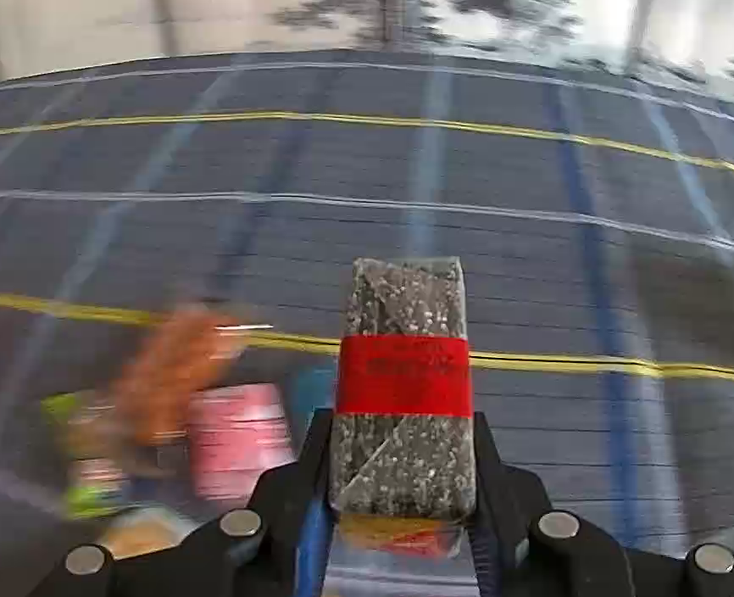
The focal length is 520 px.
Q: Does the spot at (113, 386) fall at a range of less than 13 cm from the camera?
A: Nope
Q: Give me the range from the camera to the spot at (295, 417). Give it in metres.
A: The camera is 0.226 m from the spot at (295, 417).
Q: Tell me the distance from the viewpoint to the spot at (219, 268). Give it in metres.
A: 0.290 m or so.
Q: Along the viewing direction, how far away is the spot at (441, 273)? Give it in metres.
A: The camera is 0.118 m from the spot at (441, 273).
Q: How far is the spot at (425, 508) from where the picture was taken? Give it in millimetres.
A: About 86 mm.
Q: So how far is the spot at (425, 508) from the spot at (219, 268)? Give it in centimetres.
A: 23.1 cm or so.
